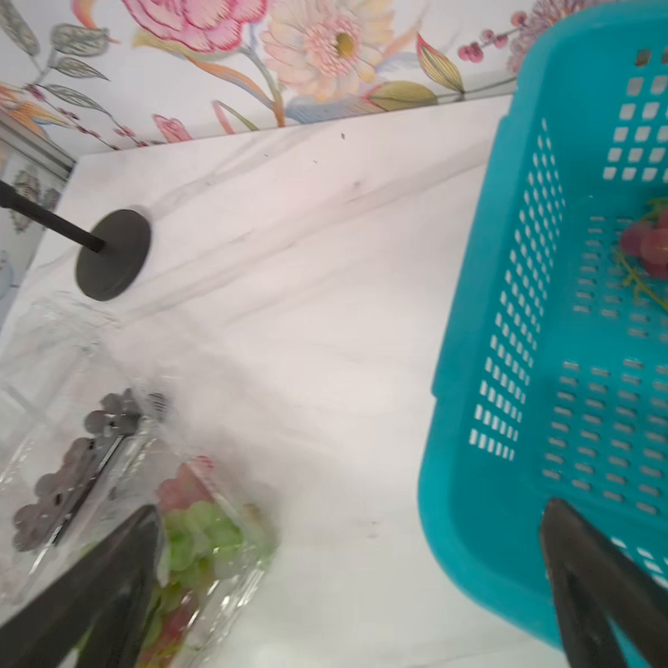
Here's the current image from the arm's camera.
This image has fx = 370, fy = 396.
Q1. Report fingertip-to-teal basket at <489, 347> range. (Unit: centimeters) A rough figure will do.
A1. 11 centimeters

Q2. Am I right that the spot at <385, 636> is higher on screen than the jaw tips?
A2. no

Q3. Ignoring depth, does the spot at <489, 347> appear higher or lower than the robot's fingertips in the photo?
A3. higher

